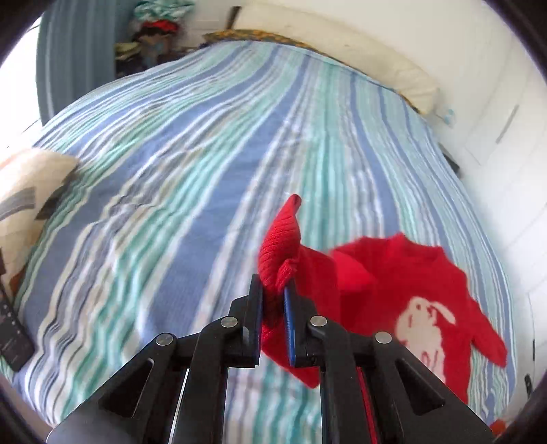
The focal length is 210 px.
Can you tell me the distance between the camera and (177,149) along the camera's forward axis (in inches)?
13.97

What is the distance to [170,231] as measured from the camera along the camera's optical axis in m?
0.257

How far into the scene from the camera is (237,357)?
2.40 inches

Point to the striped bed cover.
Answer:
(171, 171)

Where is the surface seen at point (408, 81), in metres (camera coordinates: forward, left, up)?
(1.021, -1.018, 1.055)

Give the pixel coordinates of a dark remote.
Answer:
(10, 328)

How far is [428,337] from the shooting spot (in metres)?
0.246

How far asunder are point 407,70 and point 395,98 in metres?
0.311

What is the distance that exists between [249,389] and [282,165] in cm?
36.9

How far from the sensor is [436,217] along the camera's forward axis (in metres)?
0.476

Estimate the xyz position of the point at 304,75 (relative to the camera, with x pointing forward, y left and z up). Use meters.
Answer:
(0.946, -0.191, 0.830)

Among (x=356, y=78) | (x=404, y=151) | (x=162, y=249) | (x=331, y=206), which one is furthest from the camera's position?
(x=356, y=78)

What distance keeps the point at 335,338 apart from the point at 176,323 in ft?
0.618

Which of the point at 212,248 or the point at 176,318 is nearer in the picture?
the point at 176,318

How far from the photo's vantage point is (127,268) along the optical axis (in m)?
0.206

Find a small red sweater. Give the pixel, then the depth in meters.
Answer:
(403, 290), 0.297 meters

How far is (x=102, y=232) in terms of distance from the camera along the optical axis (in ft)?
0.723

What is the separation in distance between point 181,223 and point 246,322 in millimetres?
228

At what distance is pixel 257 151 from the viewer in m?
0.407

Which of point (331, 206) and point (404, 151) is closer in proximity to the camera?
point (331, 206)

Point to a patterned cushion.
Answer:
(31, 191)
